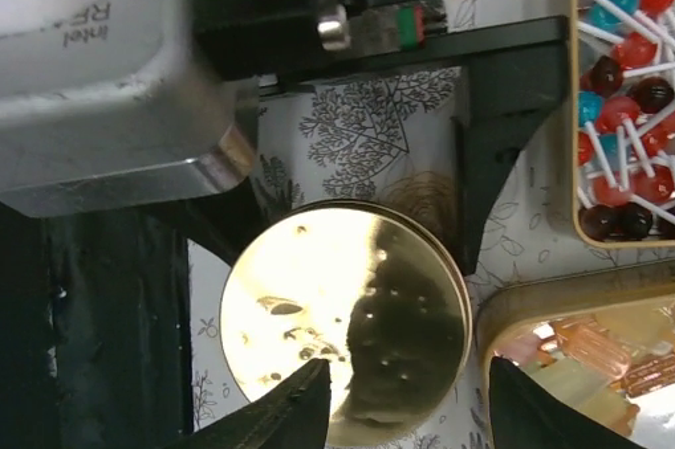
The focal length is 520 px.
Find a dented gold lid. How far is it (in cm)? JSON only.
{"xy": [348, 285], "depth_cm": 16.6}
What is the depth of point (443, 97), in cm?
21.8
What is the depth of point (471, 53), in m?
0.110
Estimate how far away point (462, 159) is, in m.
0.157
